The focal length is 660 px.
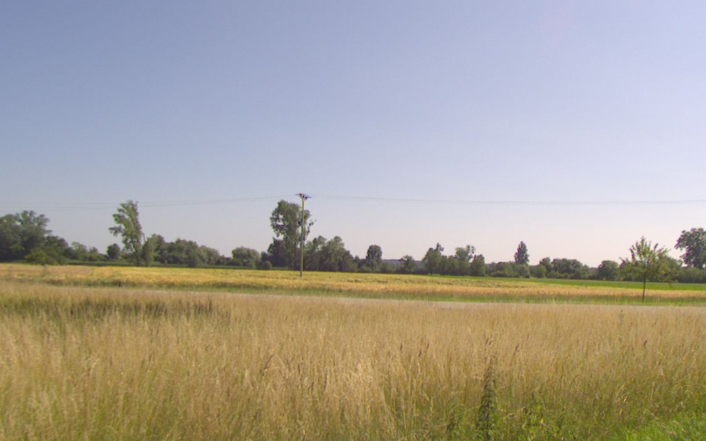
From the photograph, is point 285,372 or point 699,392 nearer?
point 285,372

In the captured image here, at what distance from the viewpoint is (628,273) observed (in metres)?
44.5

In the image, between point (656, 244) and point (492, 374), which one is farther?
point (656, 244)

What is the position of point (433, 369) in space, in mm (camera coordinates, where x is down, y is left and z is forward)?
(1474, -840, 6648)

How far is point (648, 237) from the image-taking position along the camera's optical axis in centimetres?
4290

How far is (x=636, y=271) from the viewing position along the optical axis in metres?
44.0

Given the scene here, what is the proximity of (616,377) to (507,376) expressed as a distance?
116 centimetres

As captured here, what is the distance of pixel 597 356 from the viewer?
7018mm

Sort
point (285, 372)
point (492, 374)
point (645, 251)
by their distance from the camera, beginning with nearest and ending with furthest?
1. point (285, 372)
2. point (492, 374)
3. point (645, 251)

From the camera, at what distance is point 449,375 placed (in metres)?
7.85

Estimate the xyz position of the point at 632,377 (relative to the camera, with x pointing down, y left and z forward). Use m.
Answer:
(1.78, -3.30, 7.53)

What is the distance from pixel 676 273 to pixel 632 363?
130 ft

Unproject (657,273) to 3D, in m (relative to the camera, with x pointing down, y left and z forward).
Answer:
(3.33, -20.08, 42.61)

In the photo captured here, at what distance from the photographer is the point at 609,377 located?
7.83 m

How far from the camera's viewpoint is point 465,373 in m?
6.97

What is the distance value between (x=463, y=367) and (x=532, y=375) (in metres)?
0.76

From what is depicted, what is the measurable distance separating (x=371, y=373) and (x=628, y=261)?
4142cm

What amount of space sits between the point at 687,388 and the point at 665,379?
261mm

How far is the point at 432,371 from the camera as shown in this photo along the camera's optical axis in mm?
6766

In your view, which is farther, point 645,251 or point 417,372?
point 645,251

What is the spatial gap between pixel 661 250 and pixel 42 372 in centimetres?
4432

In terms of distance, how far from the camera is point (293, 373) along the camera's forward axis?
6597 mm

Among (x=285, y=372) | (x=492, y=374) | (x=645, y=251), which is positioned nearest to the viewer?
(x=285, y=372)
